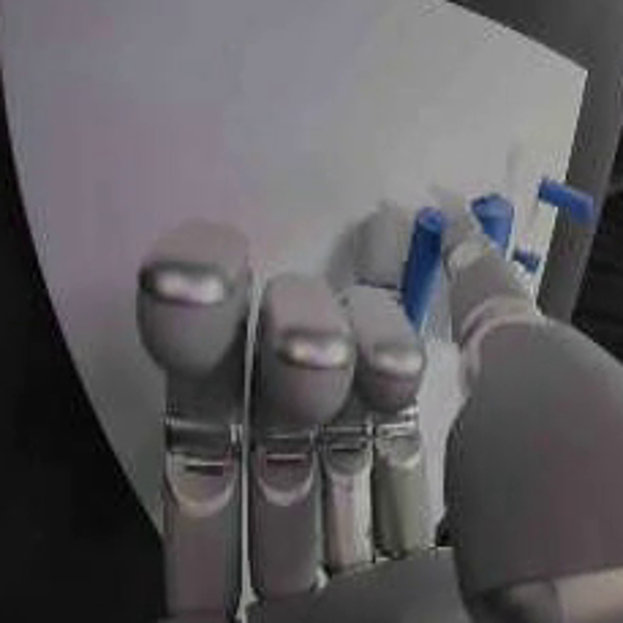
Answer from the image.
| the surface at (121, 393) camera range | 100 mm. |
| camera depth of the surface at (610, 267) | 1394 mm. |
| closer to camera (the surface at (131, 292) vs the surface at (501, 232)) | The surface at (131, 292). |
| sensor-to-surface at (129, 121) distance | 81 mm. |
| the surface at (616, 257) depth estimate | 1465 mm. |
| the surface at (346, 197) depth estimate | 128 mm. |
